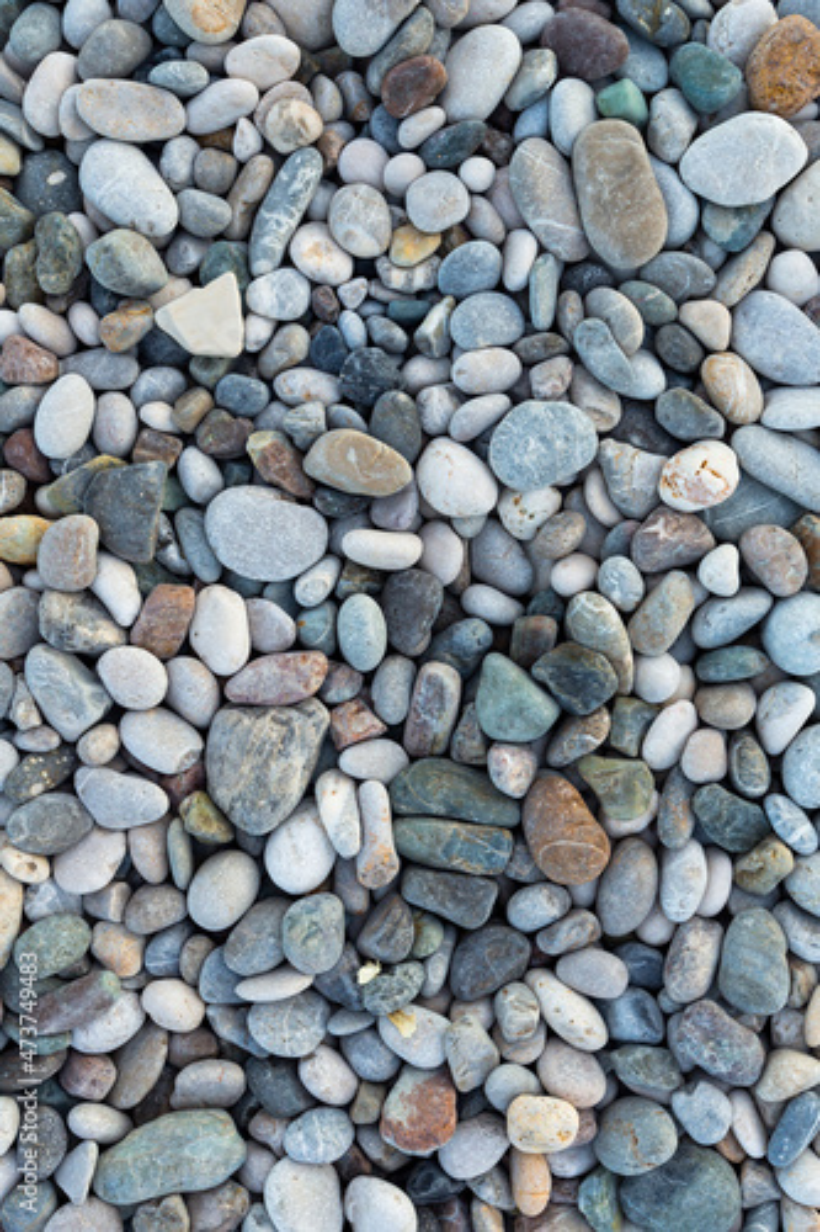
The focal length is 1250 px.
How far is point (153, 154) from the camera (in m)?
0.544
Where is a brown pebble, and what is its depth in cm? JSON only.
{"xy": [562, 834], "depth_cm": 50.9}
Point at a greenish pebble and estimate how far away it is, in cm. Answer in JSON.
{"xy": [451, 794], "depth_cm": 51.5}
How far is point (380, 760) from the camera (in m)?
0.523
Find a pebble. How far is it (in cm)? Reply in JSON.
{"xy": [631, 208], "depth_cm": 51.9}
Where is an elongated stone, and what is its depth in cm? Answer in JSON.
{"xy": [171, 1159], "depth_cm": 49.3}
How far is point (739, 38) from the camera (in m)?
0.530
